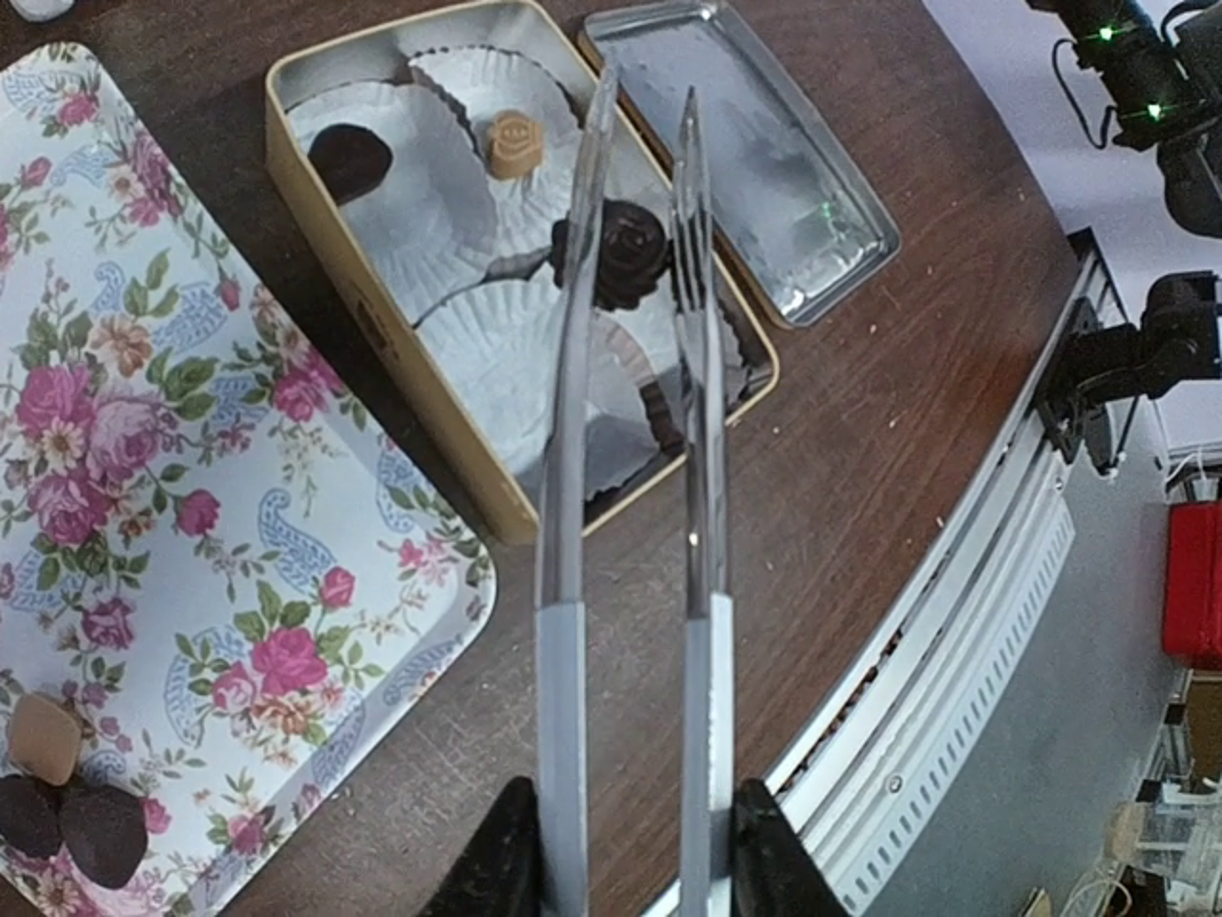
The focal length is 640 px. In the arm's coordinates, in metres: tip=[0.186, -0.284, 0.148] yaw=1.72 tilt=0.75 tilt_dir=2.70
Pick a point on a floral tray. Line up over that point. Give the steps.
Floral tray: pixel (239, 583)
Spot straight below the gripper: (635, 808)
Gap right in the image: about -0.077 m
Gap up in the image: about 0.033 m
Image right, in the arm's axes = (cos(yaw), sin(yaw)) = (cos(1.72), sin(1.72)) = (-0.149, 0.989)
Image up, in the arm's axes = (-sin(yaw), cos(yaw)) = (-0.989, -0.149)
Move = gap right * image right + gap up * image up = -0.077 * (-0.149, 0.989) + 0.033 * (-0.989, -0.149) = (-0.021, -0.081) m
Goal = tip + move = (0.186, -0.284) + (-0.021, -0.081) = (0.165, -0.365) m
Distance to move = sqrt((-0.021)^2 + (-0.081)^2) = 0.084 m
Lined up to begin with (within 0.02 m)? 0.084 >= 0.02, so no
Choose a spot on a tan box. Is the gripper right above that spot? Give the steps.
Tan box: pixel (520, 27)
Spot straight below the gripper: (635, 808)
Gap right in the image: about -0.006 m
Gap up in the image: about 0.254 m
Image right, in the arm's axes = (cos(yaw), sin(yaw)) = (cos(1.72), sin(1.72)) = (-0.149, 0.989)
Image up, in the arm's axes = (-sin(yaw), cos(yaw)) = (-0.989, -0.149)
Move = gap right * image right + gap up * image up = -0.006 * (-0.149, 0.989) + 0.254 * (-0.989, -0.149) = (-0.250, -0.044) m
Goal = tip + move = (0.186, -0.284) + (-0.250, -0.044) = (-0.064, -0.328) m
Distance to move = sqrt((-0.250)^2 + (-0.044)^2) = 0.254 m
Lined up (within 0.02 m)? 0.254 >= 0.02, so no
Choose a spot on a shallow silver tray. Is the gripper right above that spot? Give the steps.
Shallow silver tray: pixel (804, 220)
Spot straight below the gripper: (635, 808)
Gap right in the image: about 0.168 m
Gap up in the image: about 0.229 m
Image right, in the arm's axes = (cos(yaw), sin(yaw)) = (cos(1.72), sin(1.72)) = (-0.149, 0.989)
Image up, in the arm's axes = (-sin(yaw), cos(yaw)) = (-0.989, -0.149)
Move = gap right * image right + gap up * image up = 0.168 * (-0.149, 0.989) + 0.229 * (-0.989, -0.149) = (-0.252, 0.132) m
Goal = tip + move = (0.186, -0.284) + (-0.252, 0.132) = (-0.066, -0.152) m
Distance to move = sqrt((-0.252)^2 + 0.132^2) = 0.284 m
Lined up (within 0.02 m)? 0.284 >= 0.02, so no
